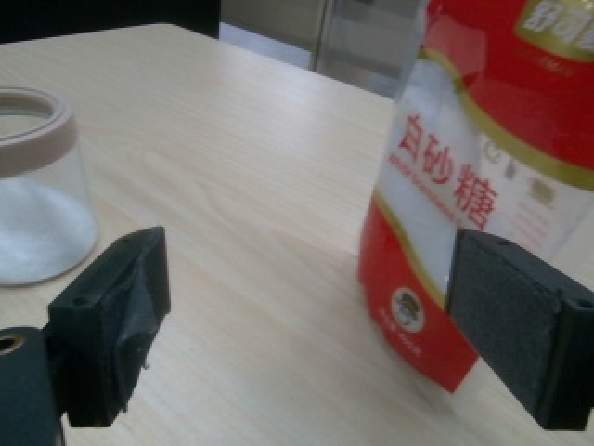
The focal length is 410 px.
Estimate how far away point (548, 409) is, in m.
0.070
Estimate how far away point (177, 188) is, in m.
0.335
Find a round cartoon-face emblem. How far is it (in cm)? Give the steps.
Position in the image: (405, 303)
Endpoints: (401, 288), (415, 330)
Apparent size = sqrt((415 - 401)^2 + (330 - 288)^2) = 44 px
True size ≈ 2.1 cm
Distance = focal length * true size / apparent size = 410 * 2.1 / 44 = 19.6 cm
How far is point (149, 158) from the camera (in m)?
0.370
